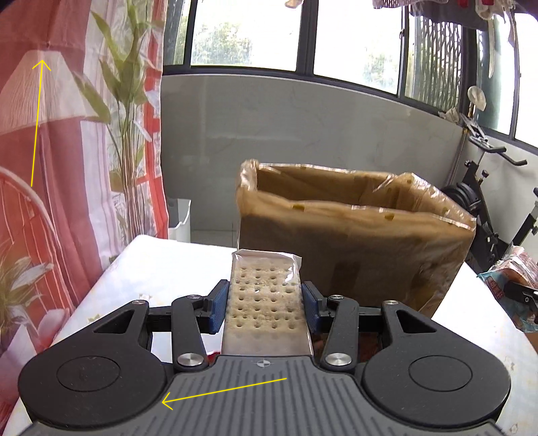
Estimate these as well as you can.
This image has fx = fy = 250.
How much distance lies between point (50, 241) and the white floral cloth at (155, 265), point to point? 8.8 inches
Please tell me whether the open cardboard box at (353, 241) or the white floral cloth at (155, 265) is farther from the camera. the white floral cloth
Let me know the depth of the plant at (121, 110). 18.4 inches
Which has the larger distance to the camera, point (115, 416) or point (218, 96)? point (218, 96)
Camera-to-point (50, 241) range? 12.0 inches
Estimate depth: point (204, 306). 4.1 inches
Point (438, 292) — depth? 10.9 inches
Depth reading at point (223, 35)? 46.9 inches
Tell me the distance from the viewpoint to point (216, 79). 47.5 inches
